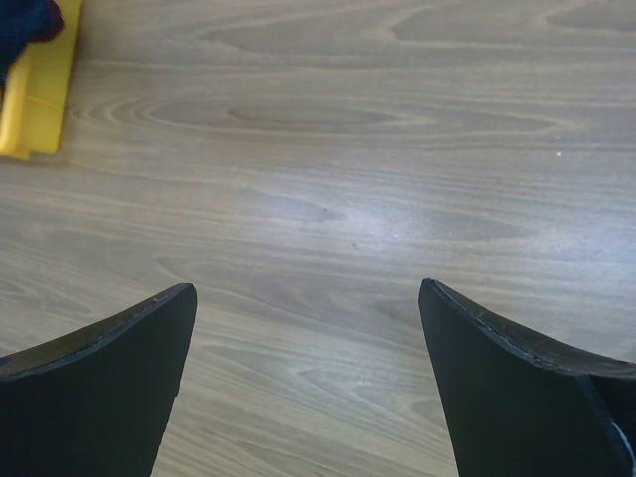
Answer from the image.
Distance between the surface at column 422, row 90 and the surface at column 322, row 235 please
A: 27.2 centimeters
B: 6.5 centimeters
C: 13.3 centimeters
C
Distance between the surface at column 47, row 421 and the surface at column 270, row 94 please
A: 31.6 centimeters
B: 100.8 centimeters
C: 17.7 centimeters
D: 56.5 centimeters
A
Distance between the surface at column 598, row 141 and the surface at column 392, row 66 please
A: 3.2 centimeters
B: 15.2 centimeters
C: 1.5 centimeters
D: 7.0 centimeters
B
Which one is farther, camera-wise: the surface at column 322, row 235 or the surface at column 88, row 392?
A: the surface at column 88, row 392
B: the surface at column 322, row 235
B
